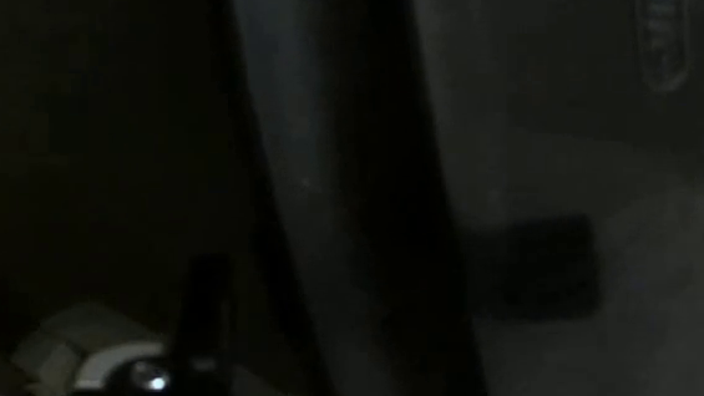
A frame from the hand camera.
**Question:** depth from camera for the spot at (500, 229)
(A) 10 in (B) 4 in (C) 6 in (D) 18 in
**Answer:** C

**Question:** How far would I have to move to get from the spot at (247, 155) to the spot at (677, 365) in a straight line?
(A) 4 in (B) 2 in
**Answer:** A

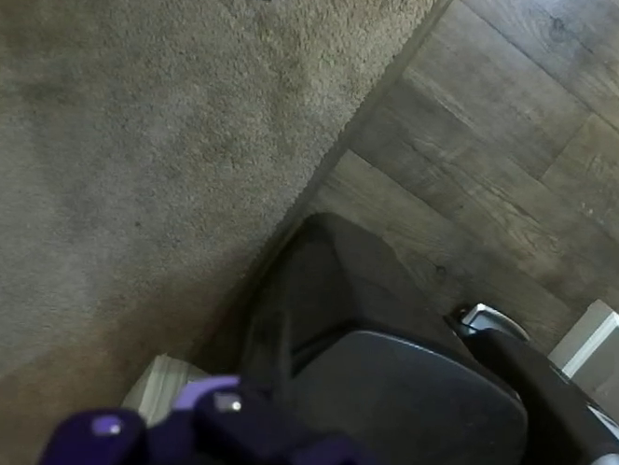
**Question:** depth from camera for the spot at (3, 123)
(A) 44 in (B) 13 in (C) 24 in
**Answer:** A

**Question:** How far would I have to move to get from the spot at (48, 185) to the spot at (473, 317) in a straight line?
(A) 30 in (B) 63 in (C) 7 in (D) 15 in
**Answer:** A

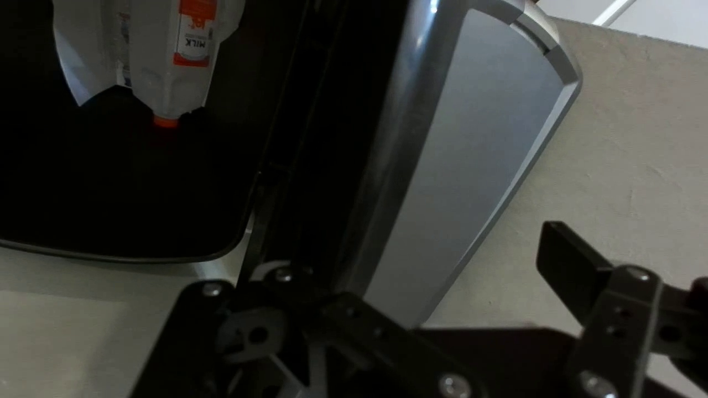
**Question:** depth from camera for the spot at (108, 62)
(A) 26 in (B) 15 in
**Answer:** A

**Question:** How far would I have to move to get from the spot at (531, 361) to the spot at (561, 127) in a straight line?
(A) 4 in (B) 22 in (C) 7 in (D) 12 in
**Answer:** B

